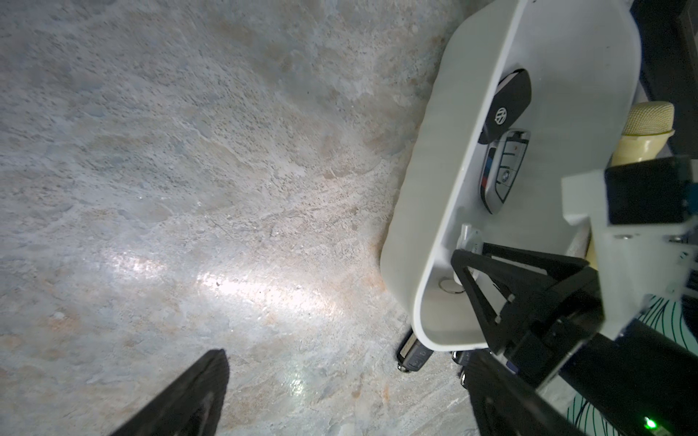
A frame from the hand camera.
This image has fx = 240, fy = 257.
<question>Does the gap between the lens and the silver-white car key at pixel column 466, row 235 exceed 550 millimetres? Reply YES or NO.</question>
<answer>NO</answer>
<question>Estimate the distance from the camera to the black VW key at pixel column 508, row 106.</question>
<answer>205 millimetres</answer>
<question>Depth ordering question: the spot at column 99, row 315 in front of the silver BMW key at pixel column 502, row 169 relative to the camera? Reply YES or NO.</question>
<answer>YES</answer>
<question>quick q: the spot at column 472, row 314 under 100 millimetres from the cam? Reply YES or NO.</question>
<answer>NO</answer>
